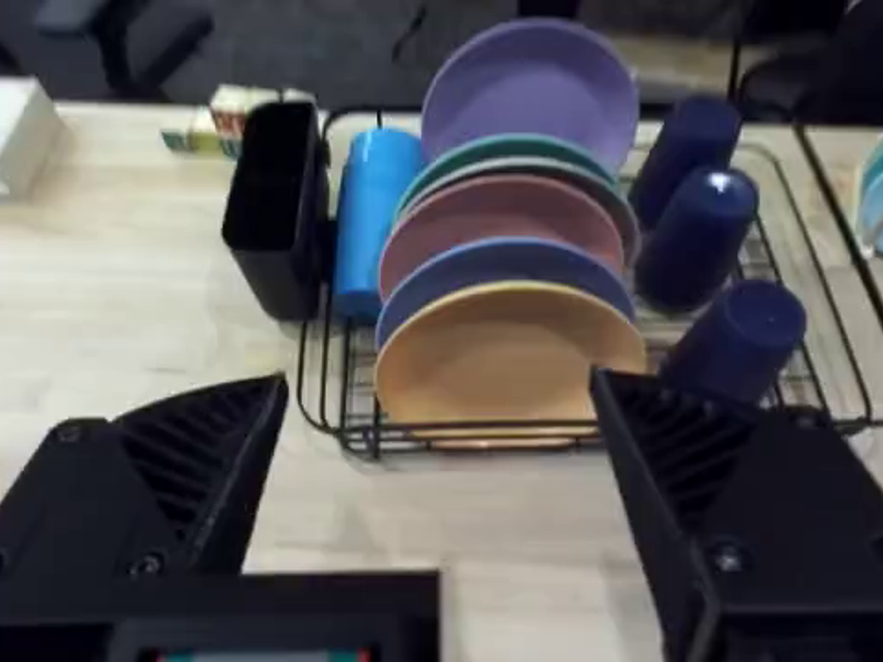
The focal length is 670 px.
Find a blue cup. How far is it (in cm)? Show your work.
Location: (387, 157)
Opposite edges: (339, 312), (395, 129)
Span in the image = √((395 − 339)² + (312 − 129)²) = 191 px
Physical span ≈ 16.1 cm
Depth = focal length × physical span / span in the image = 670 × 16.1 / 191 = 56.5 cm
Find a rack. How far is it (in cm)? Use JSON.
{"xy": [795, 256], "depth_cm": 59.9}
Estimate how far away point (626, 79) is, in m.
0.523
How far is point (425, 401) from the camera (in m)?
0.477
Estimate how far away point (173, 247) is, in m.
0.616
